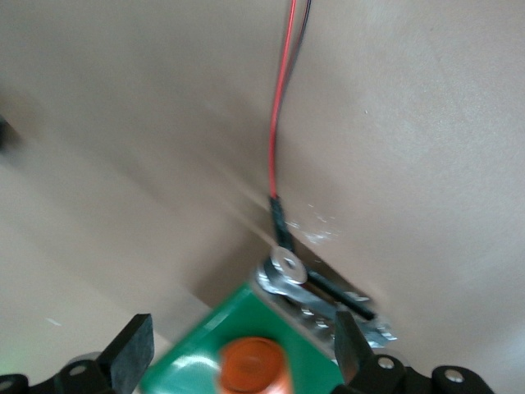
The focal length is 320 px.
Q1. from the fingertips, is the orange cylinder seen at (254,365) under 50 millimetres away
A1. No

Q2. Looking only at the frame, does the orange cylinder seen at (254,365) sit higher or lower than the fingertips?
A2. Lower

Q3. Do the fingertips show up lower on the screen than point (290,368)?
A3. No

